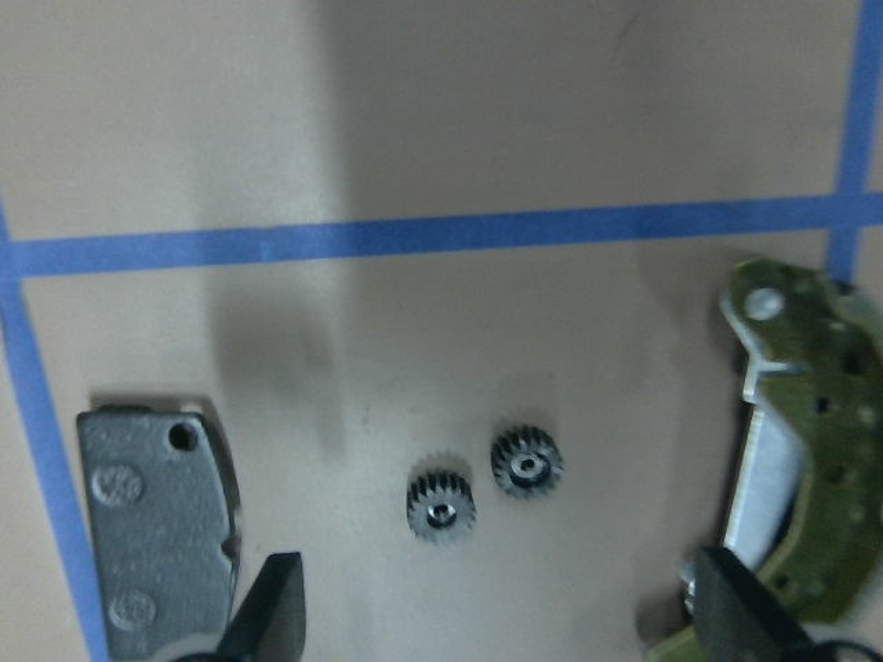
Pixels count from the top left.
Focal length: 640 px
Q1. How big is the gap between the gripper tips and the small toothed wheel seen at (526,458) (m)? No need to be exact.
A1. 0.05 meters away.

